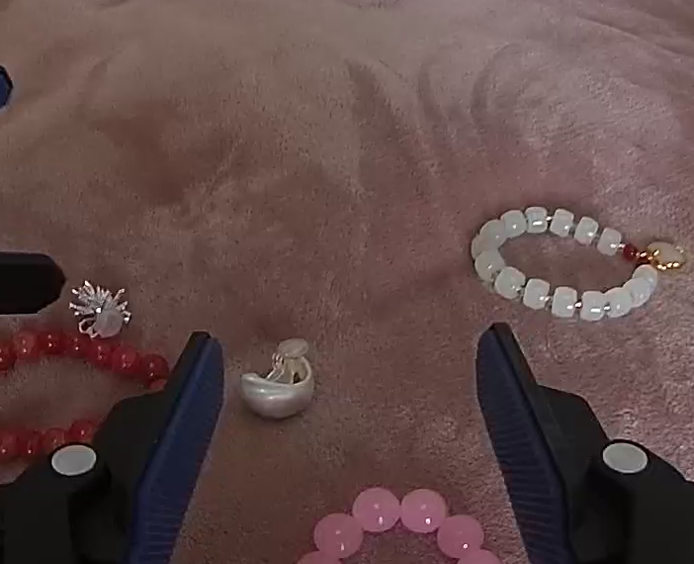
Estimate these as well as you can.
Q: i need the depth for pixel column 157, row 115
A: approx. 0.251 metres
Q: For pixel column 311, row 132 and pixel column 623, row 357, how much farther from the camera is the first?
A: approx. 0.064 metres
Q: the depth at pixel column 11, row 149?
A: approx. 0.231 metres
Q: What's the range from the camera to pixel column 244, row 532?
A: approx. 0.152 metres
Q: What depth does the camera see pixel column 72, row 84 at?
A: approx. 0.259 metres
Q: How far apart are pixel column 623, row 357 and pixel column 72, row 84 in real space, point to point?
A: approx. 0.263 metres
